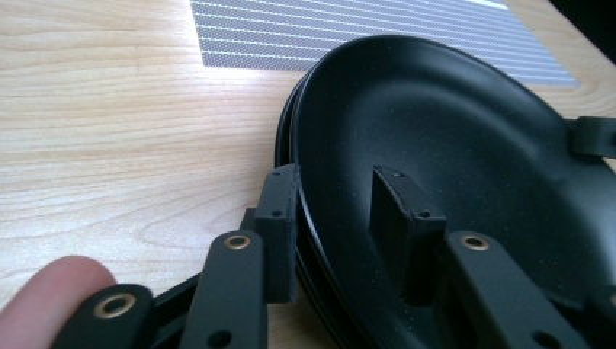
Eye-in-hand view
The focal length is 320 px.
Of point 358,105 and point 580,79, the camera is closer to point 358,105.
Of point 119,202 and point 238,189, the camera is closer to point 119,202.
Of point 124,266 and point 217,77, the camera is closer to point 124,266.
In camera coordinates, point 16,66 has a depth of 15.0 cm.
The segment joining point 124,266 and point 238,189 has a length of 5.8 cm.
